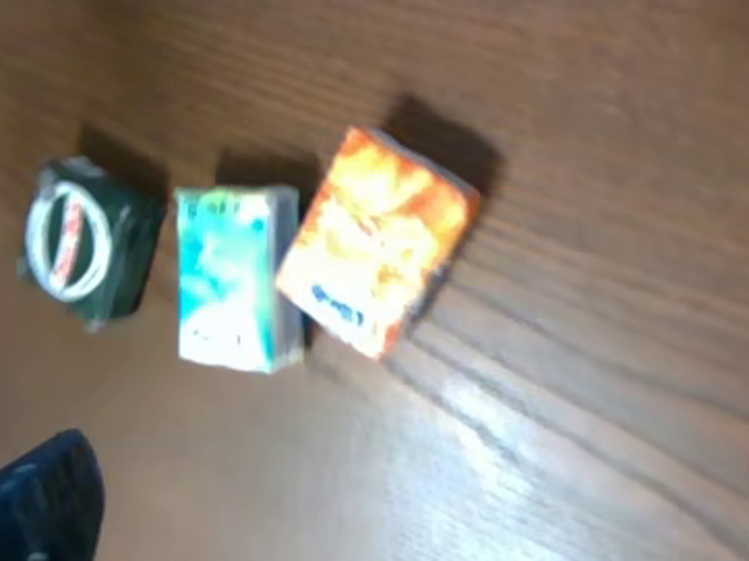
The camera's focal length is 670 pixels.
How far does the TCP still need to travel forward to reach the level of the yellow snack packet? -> 0.153m
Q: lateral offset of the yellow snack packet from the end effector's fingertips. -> 0.006m left
